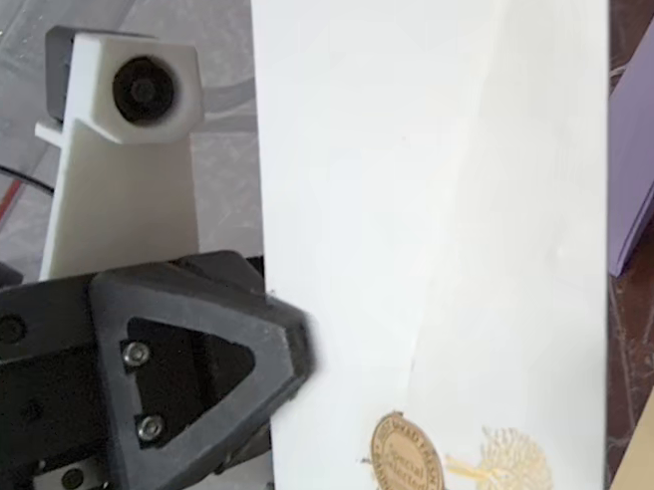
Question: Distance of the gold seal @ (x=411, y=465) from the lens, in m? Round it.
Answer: 0.16 m

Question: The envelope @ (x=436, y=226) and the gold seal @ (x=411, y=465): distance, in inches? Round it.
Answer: 2 in

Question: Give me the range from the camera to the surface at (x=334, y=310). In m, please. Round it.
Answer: 0.18 m

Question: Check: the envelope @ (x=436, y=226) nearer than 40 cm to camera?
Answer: yes

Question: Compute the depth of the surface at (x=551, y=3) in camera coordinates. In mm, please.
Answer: 112 mm

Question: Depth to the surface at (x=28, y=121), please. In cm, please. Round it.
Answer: 67 cm

